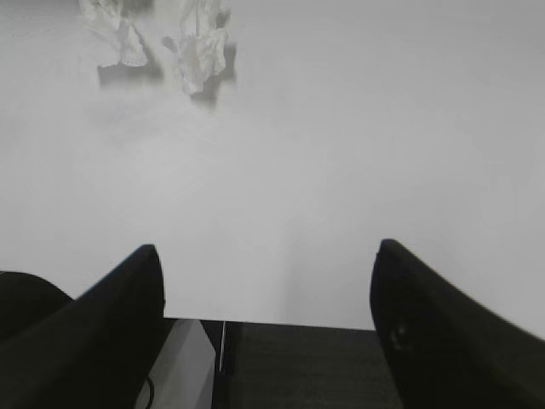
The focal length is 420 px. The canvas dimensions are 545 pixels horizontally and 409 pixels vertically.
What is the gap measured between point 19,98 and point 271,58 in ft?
0.56

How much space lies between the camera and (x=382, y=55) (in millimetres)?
290

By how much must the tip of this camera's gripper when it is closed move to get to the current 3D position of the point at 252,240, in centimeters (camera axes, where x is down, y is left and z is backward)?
(1.0, 1.4, -16.4)

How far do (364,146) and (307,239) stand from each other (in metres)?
0.07

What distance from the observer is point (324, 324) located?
0.29m

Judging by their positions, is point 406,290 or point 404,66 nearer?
point 406,290

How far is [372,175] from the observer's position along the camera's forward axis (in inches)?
11.37

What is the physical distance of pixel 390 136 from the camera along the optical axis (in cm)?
29.0

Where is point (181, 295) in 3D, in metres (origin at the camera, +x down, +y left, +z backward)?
(0.072, 0.063, -0.283)

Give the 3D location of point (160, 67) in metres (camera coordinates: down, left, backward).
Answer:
(-0.082, 0.077, -0.285)

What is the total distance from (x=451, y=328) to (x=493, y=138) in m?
0.26

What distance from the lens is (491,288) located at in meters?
0.29

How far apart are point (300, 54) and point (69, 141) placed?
16.7 centimetres

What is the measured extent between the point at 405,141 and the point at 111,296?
0.799 feet

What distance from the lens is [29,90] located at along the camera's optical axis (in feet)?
0.92

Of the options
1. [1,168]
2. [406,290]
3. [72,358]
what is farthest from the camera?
[1,168]

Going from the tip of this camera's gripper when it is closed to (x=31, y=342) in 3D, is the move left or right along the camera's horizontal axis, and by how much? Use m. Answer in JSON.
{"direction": "left", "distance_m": 0.041}

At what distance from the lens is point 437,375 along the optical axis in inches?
3.18

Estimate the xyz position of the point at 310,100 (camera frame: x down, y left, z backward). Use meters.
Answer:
(-0.061, -0.025, -0.289)

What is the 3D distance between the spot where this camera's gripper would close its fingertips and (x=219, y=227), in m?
0.17

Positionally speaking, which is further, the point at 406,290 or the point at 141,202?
the point at 141,202

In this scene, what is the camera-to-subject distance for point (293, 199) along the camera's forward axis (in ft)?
0.94

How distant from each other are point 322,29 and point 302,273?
0.553 feet

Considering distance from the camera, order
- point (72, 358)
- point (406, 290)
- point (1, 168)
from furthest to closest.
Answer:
point (1, 168) → point (406, 290) → point (72, 358)

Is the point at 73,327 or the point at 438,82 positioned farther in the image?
the point at 438,82

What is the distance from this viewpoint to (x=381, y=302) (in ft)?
0.37

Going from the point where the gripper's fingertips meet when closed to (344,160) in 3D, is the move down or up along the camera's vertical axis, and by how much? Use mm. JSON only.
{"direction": "up", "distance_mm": 45}
